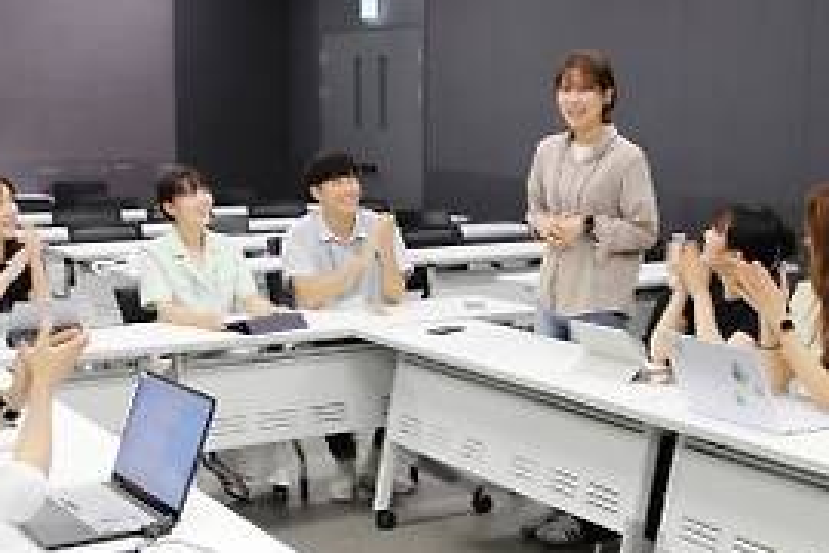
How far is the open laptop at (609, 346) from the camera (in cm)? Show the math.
Opposite edges: (570, 322), (651, 366)
True size ≈ 28.2 cm
Size in pixels = √((651 − 570)² + (366 − 322)²) = 92 px
Focal length ≈ 1410 px
Depth = focal length × true size / size in pixels = 1410 × 28.2 / 92 = 432.2 cm
